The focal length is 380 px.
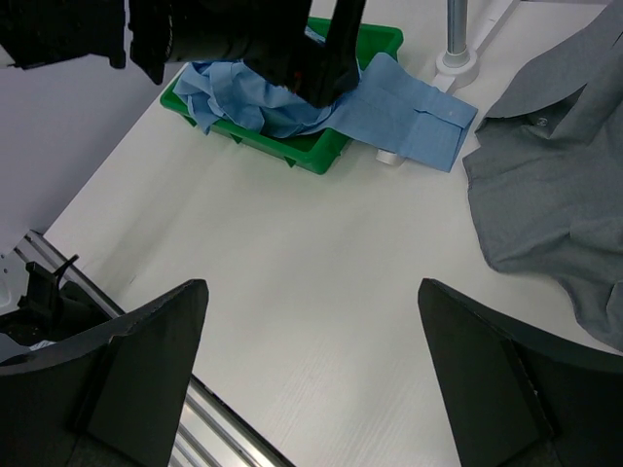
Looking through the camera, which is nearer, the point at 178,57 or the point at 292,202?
the point at 178,57

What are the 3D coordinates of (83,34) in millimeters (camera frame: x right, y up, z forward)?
(-138, 121, 224)

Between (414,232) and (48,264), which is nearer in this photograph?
(414,232)

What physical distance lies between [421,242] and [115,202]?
550 millimetres

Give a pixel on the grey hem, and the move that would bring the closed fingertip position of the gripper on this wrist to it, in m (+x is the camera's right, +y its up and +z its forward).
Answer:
[555, 195], offset (0.259, 0.065, 0.256)

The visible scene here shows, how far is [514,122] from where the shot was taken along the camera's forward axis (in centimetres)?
46.1

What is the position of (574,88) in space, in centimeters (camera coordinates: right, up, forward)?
(27.5, 15.9, 39.9)

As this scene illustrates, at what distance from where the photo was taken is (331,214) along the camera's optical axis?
0.516 metres

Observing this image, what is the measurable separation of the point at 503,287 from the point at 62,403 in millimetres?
413

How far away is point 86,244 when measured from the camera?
2.201ft

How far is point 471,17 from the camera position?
589 mm

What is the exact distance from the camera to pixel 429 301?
13.9cm

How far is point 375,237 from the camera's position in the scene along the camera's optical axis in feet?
1.568

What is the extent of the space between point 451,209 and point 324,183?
0.584 feet

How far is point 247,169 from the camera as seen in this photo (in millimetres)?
609

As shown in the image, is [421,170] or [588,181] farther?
[421,170]

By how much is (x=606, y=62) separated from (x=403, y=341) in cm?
33.8

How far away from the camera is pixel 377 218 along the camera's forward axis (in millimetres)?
489
